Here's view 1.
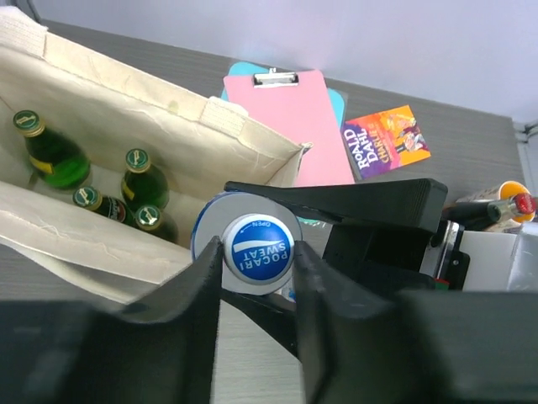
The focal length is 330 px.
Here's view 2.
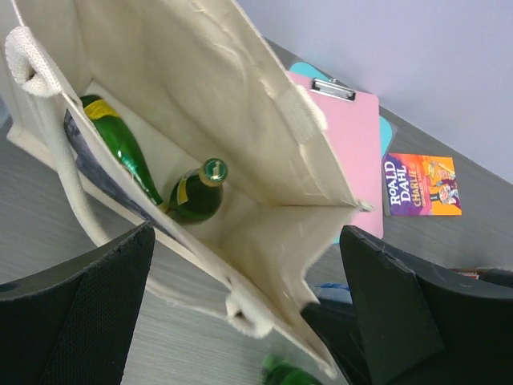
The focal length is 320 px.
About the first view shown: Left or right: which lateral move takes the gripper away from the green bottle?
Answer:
Right.
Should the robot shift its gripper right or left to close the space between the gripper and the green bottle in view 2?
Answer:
Left.
